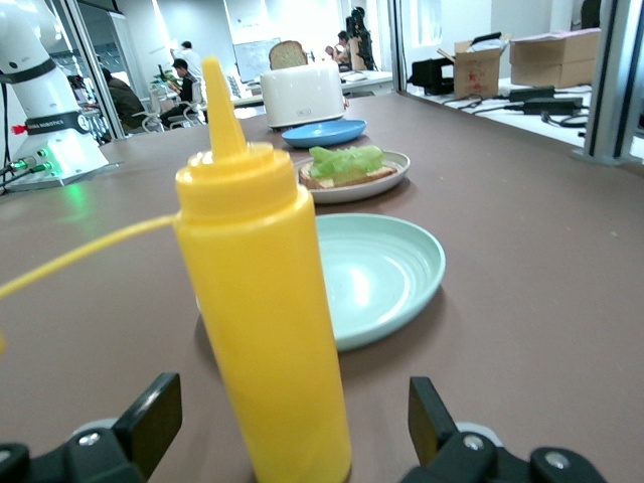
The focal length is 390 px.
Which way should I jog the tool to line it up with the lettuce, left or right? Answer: Right!
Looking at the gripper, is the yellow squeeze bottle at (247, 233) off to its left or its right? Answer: For the yellow squeeze bottle, it's left.
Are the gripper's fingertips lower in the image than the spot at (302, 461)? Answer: No.
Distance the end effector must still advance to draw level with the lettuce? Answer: 0.372 meters along the approach axis.
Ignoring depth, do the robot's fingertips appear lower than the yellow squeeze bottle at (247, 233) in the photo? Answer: Yes.
